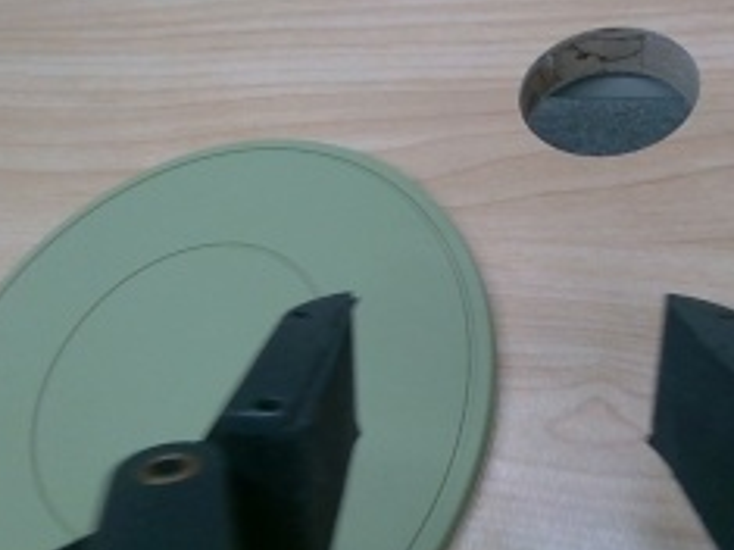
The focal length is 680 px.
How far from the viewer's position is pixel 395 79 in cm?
21.8

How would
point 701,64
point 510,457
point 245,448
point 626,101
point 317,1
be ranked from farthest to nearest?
point 317,1 → point 626,101 → point 701,64 → point 510,457 → point 245,448

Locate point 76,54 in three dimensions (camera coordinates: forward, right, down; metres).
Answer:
(0.284, -0.112, -0.086)

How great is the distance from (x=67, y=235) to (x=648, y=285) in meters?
0.178

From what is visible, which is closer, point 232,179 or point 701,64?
point 701,64

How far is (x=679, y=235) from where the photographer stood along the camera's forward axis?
157 mm

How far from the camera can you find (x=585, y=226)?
167 millimetres

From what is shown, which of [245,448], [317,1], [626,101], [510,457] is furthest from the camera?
[317,1]

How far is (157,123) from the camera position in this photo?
245 mm

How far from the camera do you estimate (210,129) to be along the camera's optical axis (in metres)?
0.234

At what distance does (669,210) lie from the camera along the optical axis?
0.530ft

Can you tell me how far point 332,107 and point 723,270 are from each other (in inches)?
5.03

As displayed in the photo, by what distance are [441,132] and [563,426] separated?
9.6 cm

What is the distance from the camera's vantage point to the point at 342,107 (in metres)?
0.219

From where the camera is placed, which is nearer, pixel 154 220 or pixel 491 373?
pixel 491 373

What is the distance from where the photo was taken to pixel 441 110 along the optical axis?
8.04 inches

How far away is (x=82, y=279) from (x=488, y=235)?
0.124 m

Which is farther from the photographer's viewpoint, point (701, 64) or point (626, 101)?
point (626, 101)

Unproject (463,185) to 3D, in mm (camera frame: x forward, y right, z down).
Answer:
(187, 27, -24)

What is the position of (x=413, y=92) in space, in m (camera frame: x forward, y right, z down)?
(0.212, 0.015, -0.056)

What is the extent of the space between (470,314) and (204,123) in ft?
0.401

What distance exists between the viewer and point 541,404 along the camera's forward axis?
147 millimetres

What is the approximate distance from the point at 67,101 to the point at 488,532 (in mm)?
223
